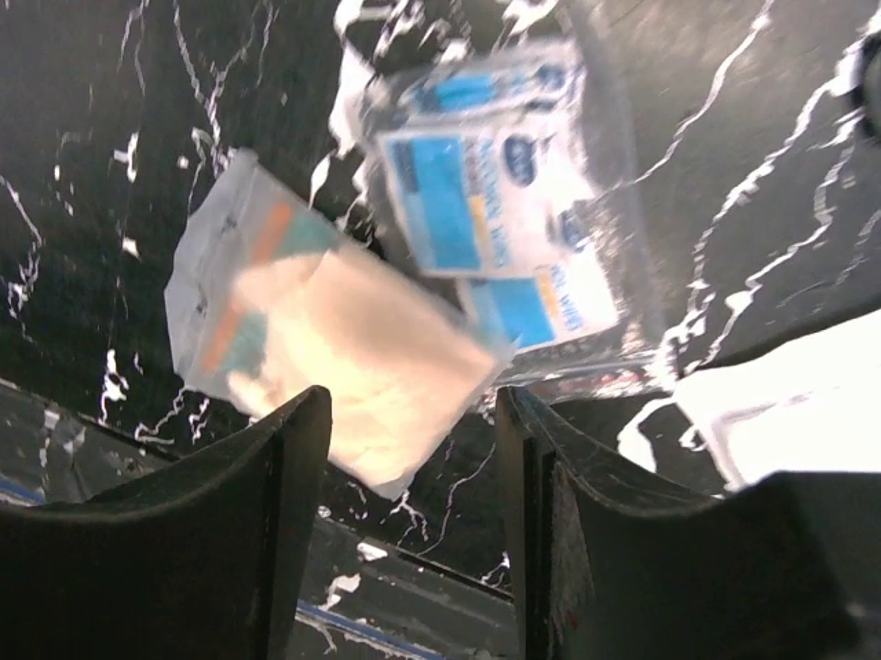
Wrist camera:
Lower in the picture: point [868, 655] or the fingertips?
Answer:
Point [868, 655].
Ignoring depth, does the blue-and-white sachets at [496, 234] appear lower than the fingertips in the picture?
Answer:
No.
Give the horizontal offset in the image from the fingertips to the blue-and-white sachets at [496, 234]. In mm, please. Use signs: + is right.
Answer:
25
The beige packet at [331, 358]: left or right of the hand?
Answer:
left
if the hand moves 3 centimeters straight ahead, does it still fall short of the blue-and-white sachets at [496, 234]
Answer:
Yes.
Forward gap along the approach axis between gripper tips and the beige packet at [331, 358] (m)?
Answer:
0.035
